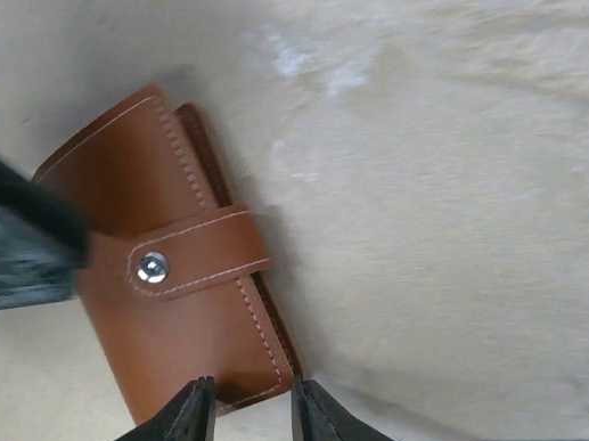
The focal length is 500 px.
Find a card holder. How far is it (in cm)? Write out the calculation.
Position in the image: (171, 284)
Edge pixels: (104, 113), (231, 409)
Apparent span = sqrt((231 - 104)^2 + (409 - 113)^2) = 322 px
Real span ≈ 10.3 cm
Depth = focal length * real span / apparent span = 500 * 10.3 / 322 = 16.0 cm
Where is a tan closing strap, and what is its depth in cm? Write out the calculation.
Position in the image: (212, 251)
Edge pixels: (128, 276), (260, 233)
Apparent span = sqrt((260 - 128)^2 + (276 - 233)^2) = 139 px
Real span ≈ 4.4 cm
Depth = focal length * real span / apparent span = 500 * 4.4 / 139 = 15.8 cm
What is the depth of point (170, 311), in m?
0.159
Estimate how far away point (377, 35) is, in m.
0.145
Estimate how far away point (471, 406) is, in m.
0.151
